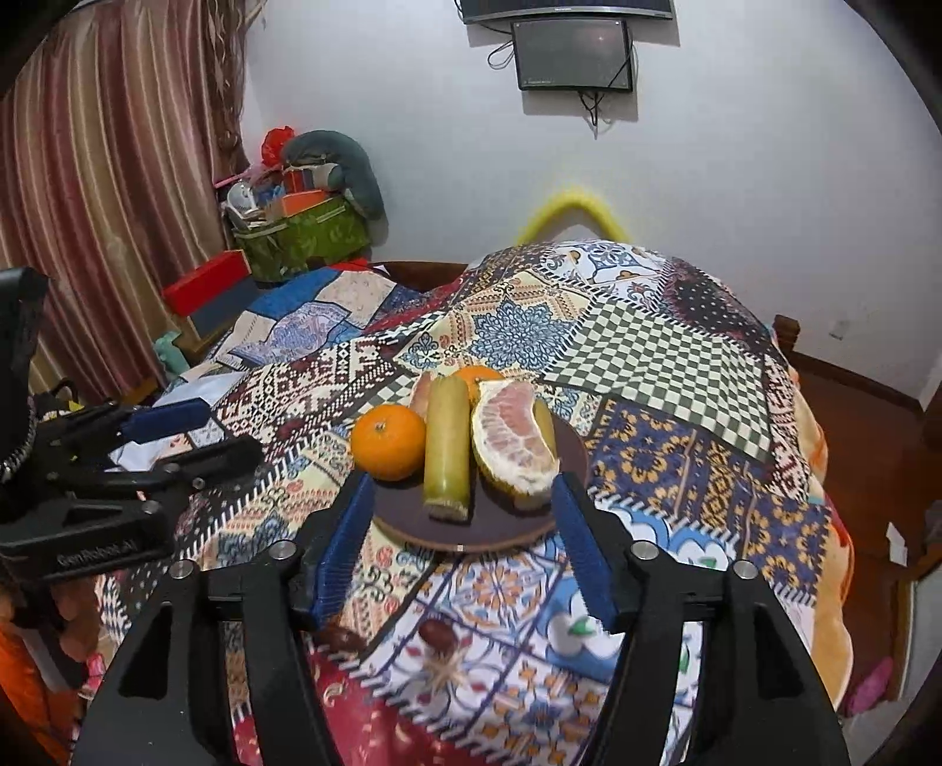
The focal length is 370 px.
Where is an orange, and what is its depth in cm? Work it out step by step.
Location: (387, 437)
Edges: (386, 480), (388, 403)
Size in pixels = √((388 - 386)² + (480 - 403)²) = 77 px
True size ≈ 6.0 cm
Distance from the camera = focal length · true size / size in pixels = 370 · 6.0 / 77 = 28.8 cm
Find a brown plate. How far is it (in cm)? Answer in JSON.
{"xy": [495, 528], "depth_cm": 24.0}
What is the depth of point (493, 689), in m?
0.159
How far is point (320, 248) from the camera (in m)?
1.401
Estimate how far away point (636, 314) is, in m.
0.449
